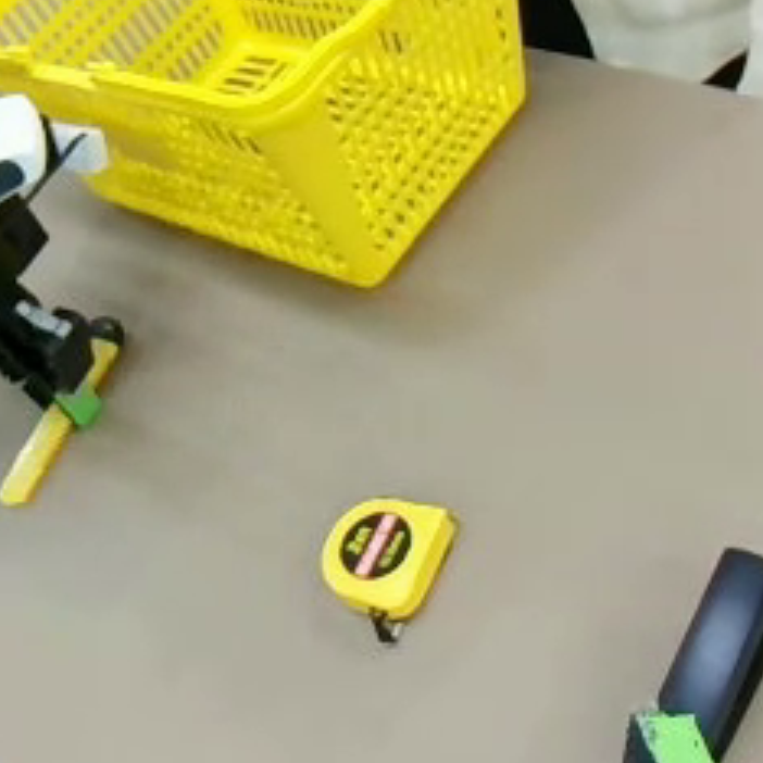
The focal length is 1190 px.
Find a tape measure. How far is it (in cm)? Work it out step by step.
Position in the image: (383, 559)
Endpoints: (356, 609), (409, 504)
Size in pixels = sqrt((409 - 356)^2 + (609 - 504)^2) = 118 px
Real size ≈ 5.9 cm
Distance = focal length * real size / size in pixels = 1190 * 5.9 / 118 = 59.5 cm
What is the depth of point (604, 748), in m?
0.51
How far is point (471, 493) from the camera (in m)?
0.63
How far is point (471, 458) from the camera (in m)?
0.65
